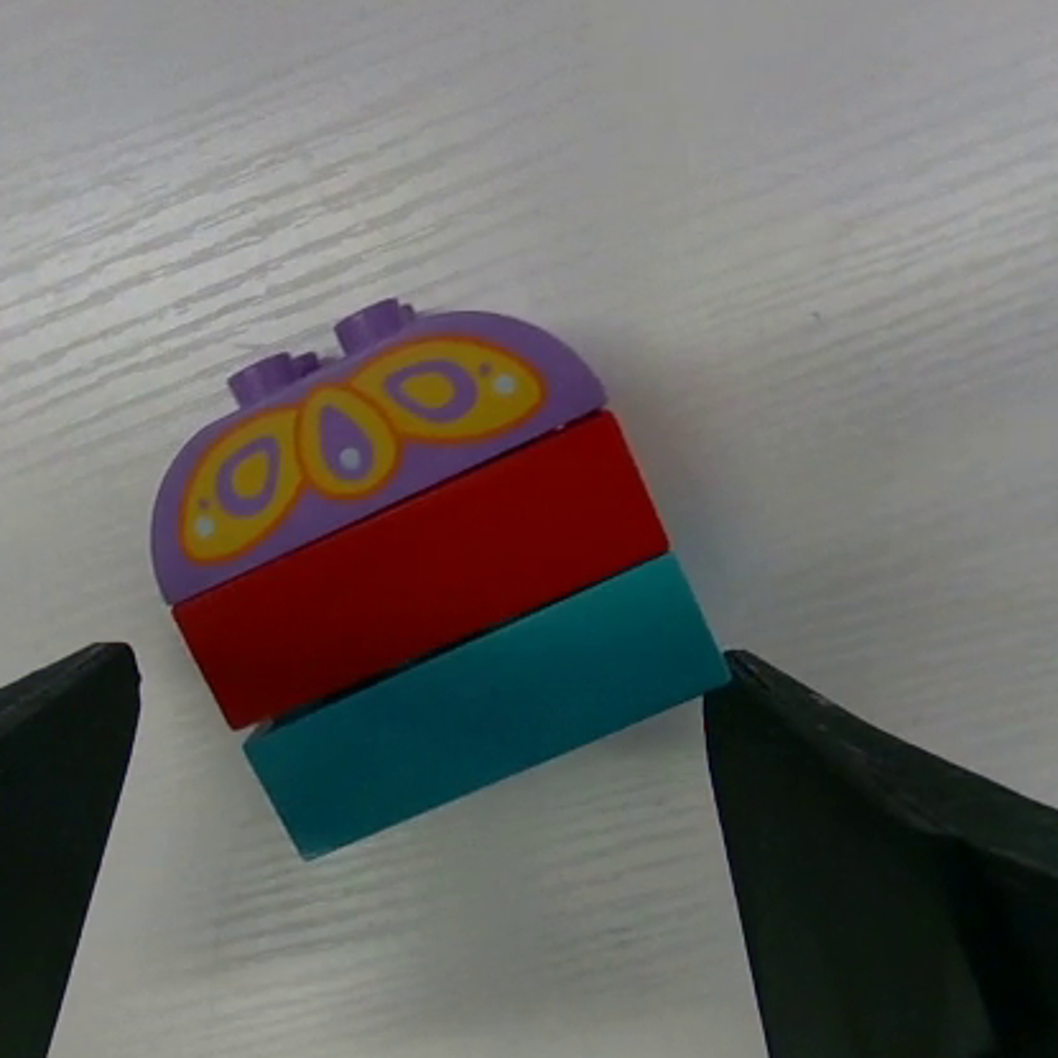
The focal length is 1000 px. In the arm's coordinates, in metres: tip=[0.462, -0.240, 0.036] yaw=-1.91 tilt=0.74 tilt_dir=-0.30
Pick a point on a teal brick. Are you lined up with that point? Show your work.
Teal brick: pixel (490, 707)
Spot straight below the gripper: (411, 669)
Gap right in the picture: about 0.011 m
Gap up in the picture: about 0.001 m
Picture right, in the arm's axes = (cos(yaw), sin(yaw)) = (cos(-1.91), sin(-1.91)) = (-0.333, -0.943)
Picture up, in the arm's axes = (-sin(yaw), cos(yaw)) = (0.943, -0.333)
Move = gap right * picture right + gap up * picture up = 0.011 * (-0.333, -0.943) + 0.001 * (0.943, -0.333) = (-0.003, -0.011) m
Goal = tip + move = (0.462, -0.240) + (-0.003, -0.011) = (0.459, -0.251) m
Distance to move = sqrt((-0.003)^2 + (-0.011)^2) = 0.011 m
Lined up (within 0.02 m)? 0.011 < 0.02, so yes
